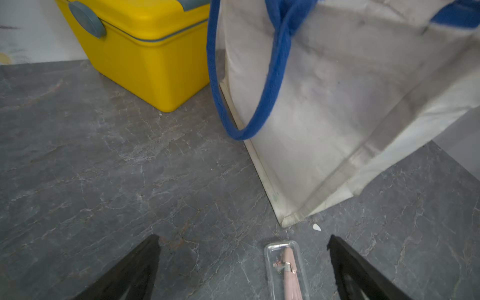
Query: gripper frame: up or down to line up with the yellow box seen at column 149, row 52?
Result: up
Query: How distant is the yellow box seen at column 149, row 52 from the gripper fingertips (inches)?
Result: 9.8
